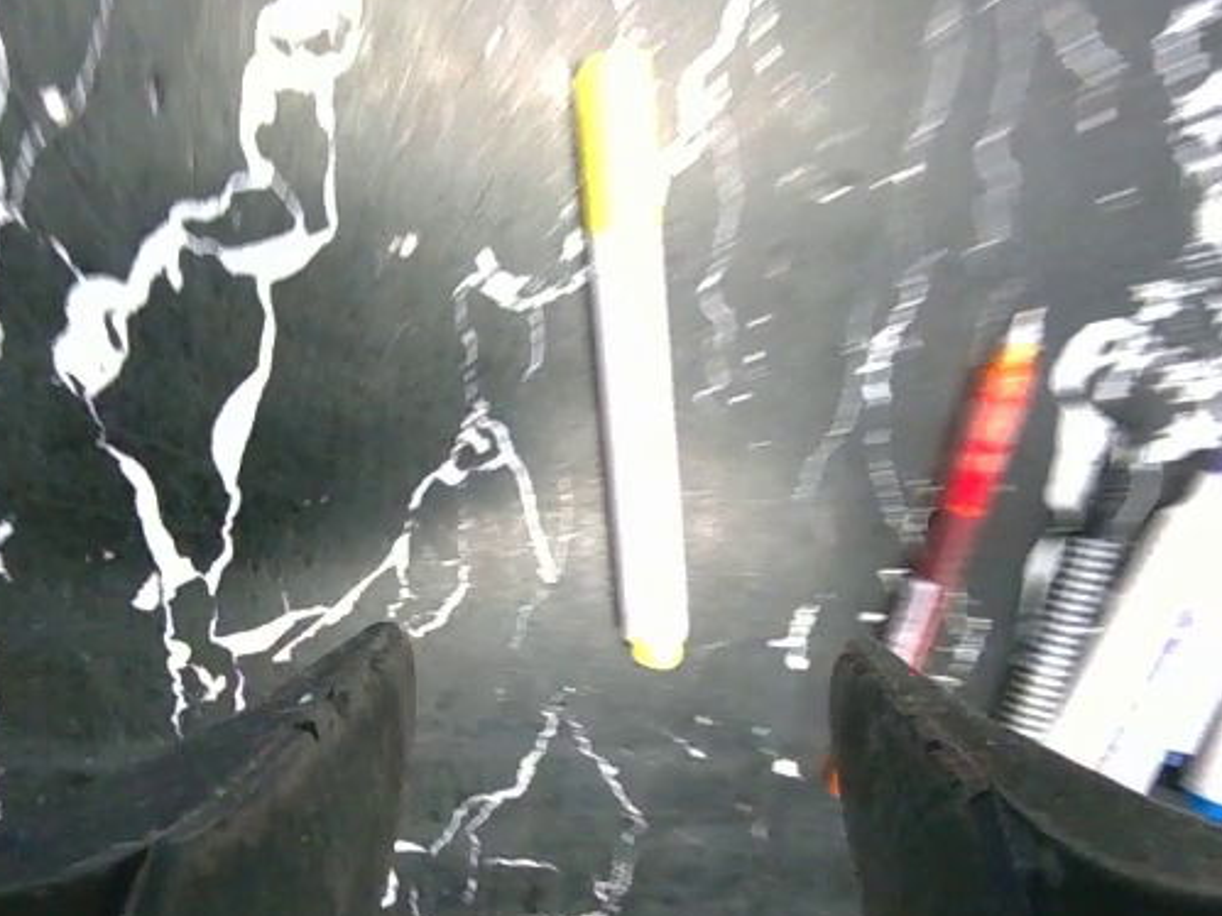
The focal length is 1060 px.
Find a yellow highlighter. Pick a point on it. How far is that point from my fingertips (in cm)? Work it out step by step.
Where the fingertips would meet: pixel (618, 655), depth ≈ 14.9 cm
Yellow highlighter: pixel (613, 79), depth ≈ 20.0 cm
Forward = object depth - fingertip depth = 20.0 - 14.9 = 5.1 cm
Right of the fingertips ≈ -0.2 cm
Down from the fingertips ≈ -10.3 cm
Straight-line distance = √(forward² + right² + down²) = √(5.1² + (-0.2)² + (-10.3)²) = 11.5 cm
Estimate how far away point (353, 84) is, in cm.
18.8
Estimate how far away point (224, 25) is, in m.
0.179
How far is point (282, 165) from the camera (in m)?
0.188
